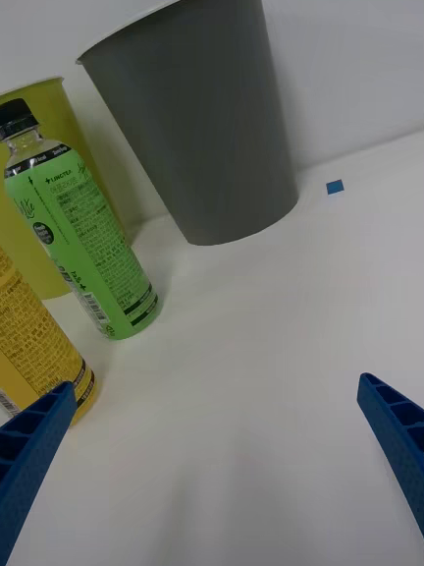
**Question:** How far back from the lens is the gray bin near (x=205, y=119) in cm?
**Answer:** 36.7 centimeters.

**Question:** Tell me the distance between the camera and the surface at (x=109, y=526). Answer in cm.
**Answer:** 20.3 centimeters.

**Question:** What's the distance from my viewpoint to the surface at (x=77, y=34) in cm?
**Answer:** 49.5 centimeters.

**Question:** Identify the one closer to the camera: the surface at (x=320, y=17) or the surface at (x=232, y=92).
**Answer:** The surface at (x=232, y=92).

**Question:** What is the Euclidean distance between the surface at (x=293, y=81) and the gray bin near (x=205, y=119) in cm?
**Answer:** 19.6 centimeters.

